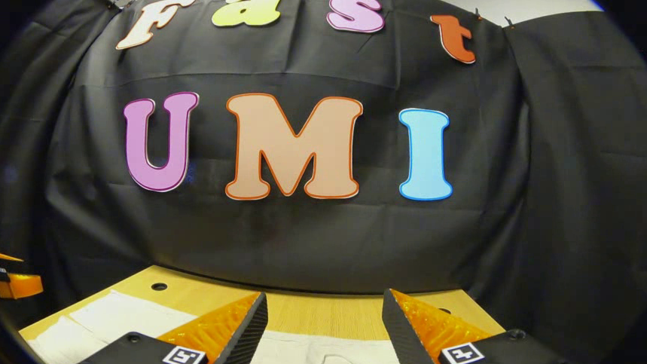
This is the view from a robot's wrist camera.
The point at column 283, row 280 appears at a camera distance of 26.2 inches.
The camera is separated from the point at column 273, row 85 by 24.1 inches.
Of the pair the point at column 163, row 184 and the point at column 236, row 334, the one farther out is the point at column 163, row 184.
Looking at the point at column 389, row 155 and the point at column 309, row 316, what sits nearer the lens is the point at column 309, row 316.
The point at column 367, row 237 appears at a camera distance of 25.7 inches.
